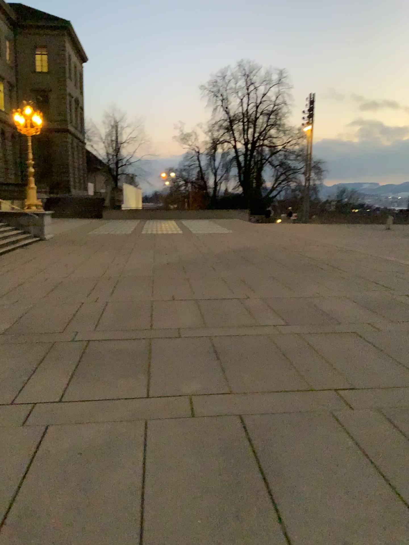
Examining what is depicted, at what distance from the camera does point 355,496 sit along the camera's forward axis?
8.57 ft

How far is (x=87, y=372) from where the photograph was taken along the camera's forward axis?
447 cm

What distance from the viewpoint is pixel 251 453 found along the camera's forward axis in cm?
306

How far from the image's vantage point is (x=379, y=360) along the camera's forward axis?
4.79 meters

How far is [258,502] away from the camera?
255 cm

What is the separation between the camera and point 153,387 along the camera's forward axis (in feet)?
13.6

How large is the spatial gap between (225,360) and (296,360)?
75 centimetres

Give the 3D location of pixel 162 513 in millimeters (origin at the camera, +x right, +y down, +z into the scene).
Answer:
(-225, 1329, 2441)

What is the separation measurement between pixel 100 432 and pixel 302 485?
1492mm

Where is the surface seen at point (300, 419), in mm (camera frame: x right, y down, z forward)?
(749, 1185, 3508)

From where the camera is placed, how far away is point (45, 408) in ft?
12.1

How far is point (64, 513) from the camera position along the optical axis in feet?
8.07

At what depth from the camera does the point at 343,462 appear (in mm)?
2949

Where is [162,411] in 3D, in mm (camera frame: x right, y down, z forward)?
(-339, 1174, 3682)

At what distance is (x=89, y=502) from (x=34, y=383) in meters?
1.92
